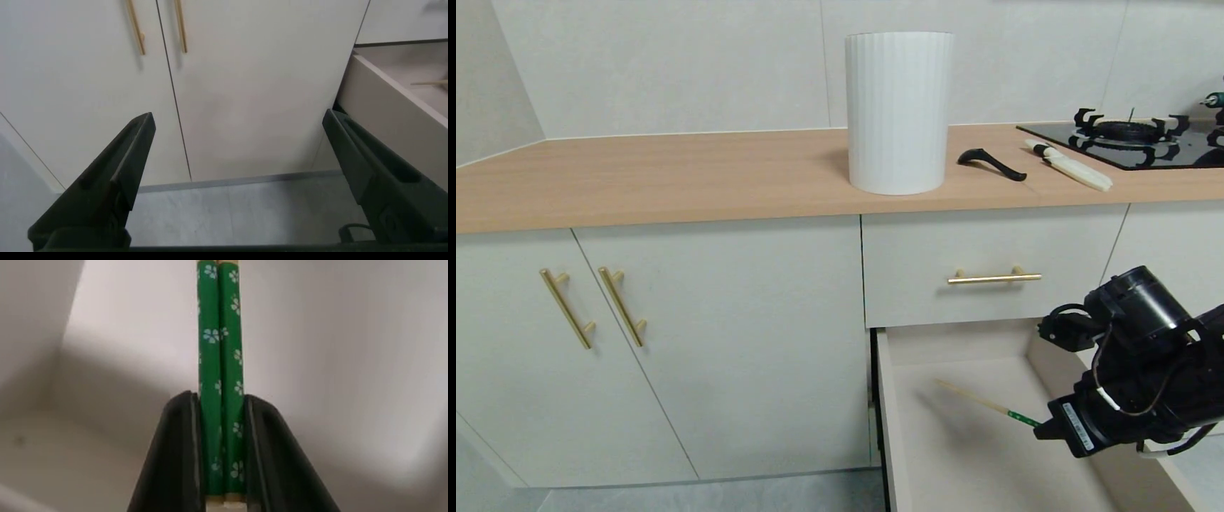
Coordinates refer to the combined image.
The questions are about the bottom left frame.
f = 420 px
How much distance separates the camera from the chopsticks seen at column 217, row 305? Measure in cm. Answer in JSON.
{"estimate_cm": 14.2}

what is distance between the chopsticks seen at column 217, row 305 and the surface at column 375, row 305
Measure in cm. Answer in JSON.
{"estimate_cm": 20.3}

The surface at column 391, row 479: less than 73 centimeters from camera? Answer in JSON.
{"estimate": true}

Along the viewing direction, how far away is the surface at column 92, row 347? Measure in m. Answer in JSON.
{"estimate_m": 0.354}

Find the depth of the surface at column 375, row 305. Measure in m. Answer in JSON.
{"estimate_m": 0.311}

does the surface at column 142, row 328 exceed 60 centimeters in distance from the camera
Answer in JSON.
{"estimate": false}

